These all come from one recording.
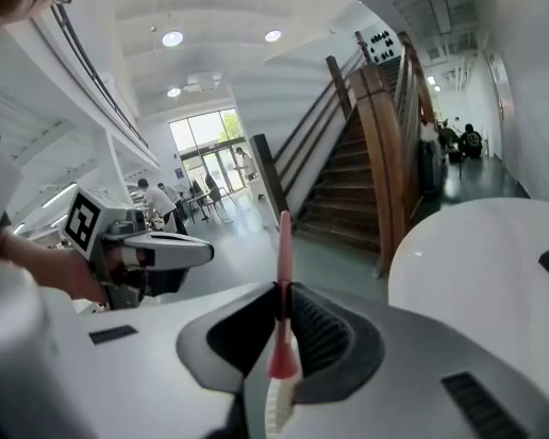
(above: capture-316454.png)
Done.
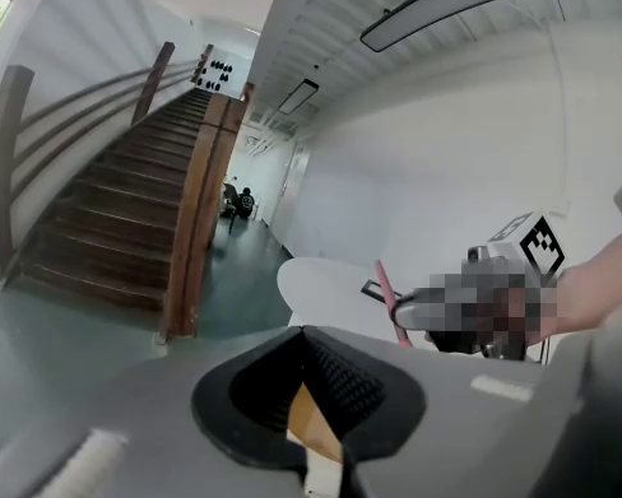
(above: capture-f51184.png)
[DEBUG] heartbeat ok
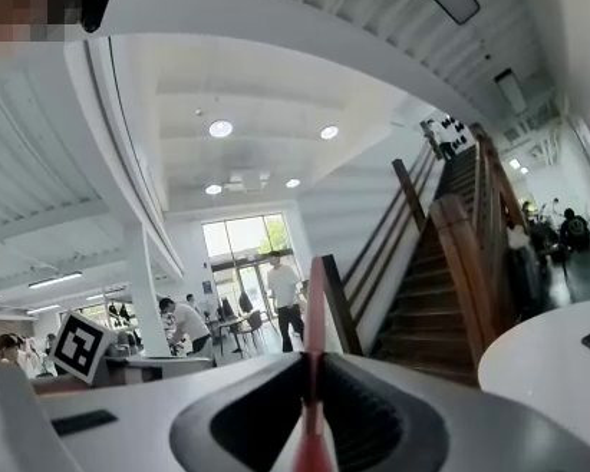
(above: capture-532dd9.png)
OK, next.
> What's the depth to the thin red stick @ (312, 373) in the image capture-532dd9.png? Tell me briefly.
Looks like 0.1 m.
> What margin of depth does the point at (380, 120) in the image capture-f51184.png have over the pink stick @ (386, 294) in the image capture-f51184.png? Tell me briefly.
Just about 1.4 m.
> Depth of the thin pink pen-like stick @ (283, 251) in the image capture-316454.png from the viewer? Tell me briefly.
0.1 m, roughly.
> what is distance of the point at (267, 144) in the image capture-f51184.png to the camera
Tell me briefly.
About 4.5 m from the camera.
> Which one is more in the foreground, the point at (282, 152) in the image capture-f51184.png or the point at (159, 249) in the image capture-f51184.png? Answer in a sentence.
The point at (159, 249) in the image capture-f51184.png is closest.
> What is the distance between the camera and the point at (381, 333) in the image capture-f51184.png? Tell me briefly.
0.4 m, roughly.
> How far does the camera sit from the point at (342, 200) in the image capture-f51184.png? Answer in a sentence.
The point at (342, 200) in the image capture-f51184.png sits about 2.0 m away.
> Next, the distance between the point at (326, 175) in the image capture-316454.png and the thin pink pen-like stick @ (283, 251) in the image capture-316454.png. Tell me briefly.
2.2 m
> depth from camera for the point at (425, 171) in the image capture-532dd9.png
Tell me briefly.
About 3.8 m from the camera.
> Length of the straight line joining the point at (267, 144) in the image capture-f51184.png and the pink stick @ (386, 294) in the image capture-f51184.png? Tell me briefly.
Close to 5.2 m.
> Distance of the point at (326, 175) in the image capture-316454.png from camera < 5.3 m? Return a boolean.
true
